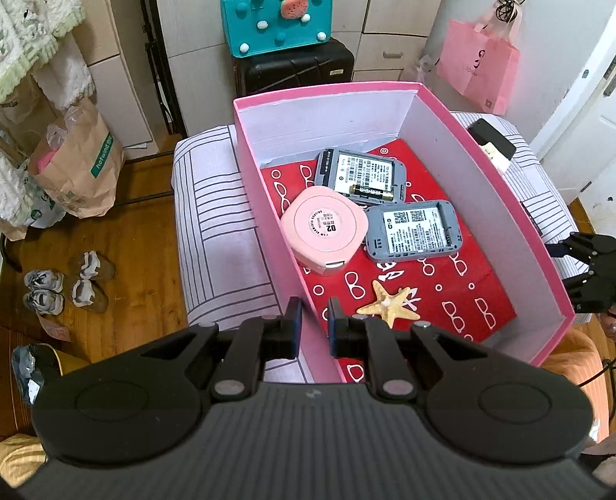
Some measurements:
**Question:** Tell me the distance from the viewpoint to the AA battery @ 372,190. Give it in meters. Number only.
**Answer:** 0.294

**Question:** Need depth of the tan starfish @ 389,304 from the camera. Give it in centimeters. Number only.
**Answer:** 24.2

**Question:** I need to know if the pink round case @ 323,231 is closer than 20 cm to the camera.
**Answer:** No.

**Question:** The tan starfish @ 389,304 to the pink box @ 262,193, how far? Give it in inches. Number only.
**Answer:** 5.6

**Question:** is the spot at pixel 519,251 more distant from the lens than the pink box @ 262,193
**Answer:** Yes.

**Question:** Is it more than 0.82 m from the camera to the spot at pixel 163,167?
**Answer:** Yes.

